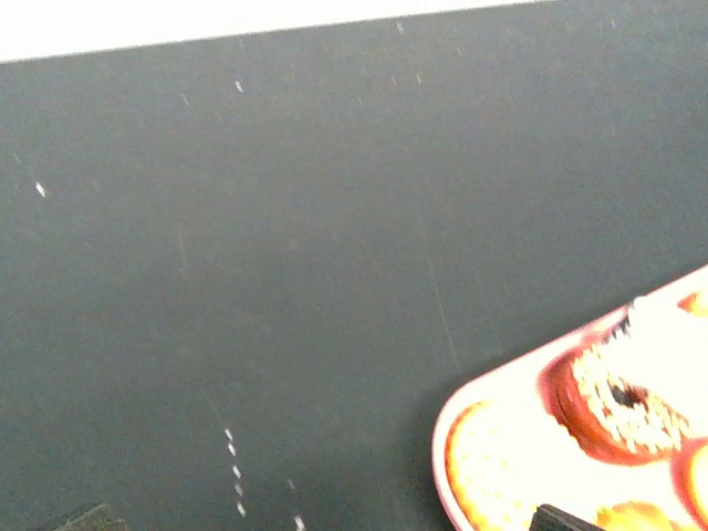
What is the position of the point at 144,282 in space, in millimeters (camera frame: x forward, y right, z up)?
(225, -101, -8)

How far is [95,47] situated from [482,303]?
0.399 metres

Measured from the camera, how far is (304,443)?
0.578ft

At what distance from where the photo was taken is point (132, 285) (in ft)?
0.731

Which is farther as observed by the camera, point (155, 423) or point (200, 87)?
point (200, 87)

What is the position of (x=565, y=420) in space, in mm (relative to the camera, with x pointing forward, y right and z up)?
(179, 77, -57)

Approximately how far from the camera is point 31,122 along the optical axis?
31.8 cm

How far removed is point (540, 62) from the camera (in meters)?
0.427

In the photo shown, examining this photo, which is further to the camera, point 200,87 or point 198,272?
point 200,87

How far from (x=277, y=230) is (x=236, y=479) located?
130 millimetres

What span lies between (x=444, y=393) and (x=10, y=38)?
441 mm

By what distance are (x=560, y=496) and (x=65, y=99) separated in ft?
1.281

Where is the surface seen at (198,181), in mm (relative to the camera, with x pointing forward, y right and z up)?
(282, -93, 50)

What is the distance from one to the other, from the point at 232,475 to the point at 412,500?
63mm

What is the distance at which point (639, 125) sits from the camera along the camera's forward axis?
35.7 centimetres

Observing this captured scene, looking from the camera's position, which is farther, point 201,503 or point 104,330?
point 104,330

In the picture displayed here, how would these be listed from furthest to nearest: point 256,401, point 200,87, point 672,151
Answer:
point 200,87, point 672,151, point 256,401

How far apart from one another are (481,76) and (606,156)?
0.127 metres

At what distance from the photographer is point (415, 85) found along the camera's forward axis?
38.2cm

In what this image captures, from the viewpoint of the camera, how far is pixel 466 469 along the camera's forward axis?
160mm

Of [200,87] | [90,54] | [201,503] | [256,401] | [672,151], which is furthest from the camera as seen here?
[90,54]

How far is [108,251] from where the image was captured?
238 mm

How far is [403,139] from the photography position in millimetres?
326
